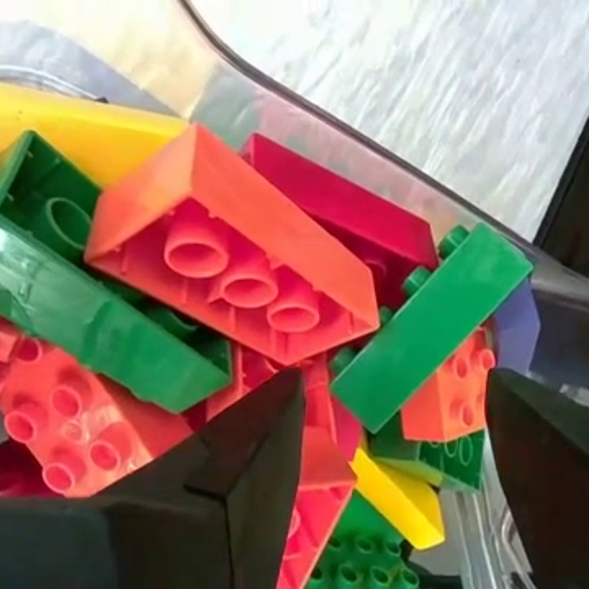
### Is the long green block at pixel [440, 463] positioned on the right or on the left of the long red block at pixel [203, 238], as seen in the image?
right

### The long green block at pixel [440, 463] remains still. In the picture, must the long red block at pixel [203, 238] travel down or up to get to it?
down

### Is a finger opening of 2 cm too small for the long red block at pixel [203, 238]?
Yes.

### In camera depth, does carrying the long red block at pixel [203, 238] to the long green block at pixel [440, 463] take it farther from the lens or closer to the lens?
farther

